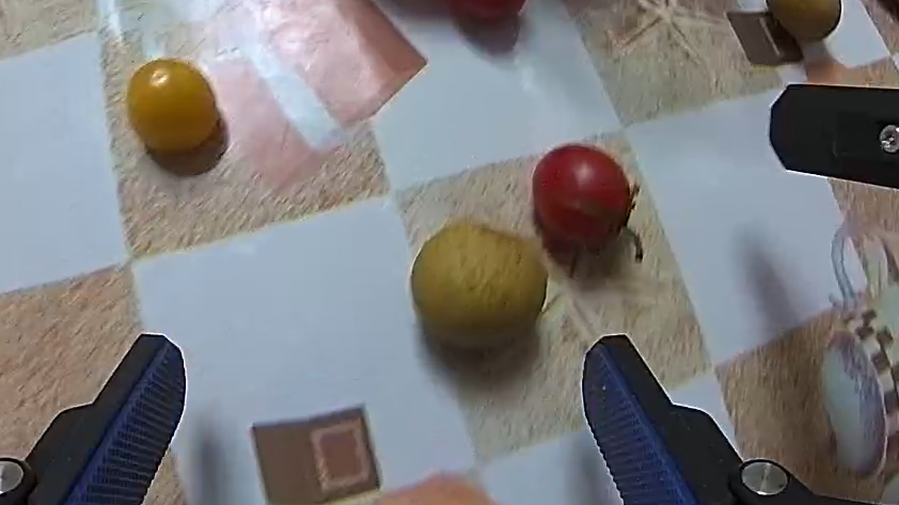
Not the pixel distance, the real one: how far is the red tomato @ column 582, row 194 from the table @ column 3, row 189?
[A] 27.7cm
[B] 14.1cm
B
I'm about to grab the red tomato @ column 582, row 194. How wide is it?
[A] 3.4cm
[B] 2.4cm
B
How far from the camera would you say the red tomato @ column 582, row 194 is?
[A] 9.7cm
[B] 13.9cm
B
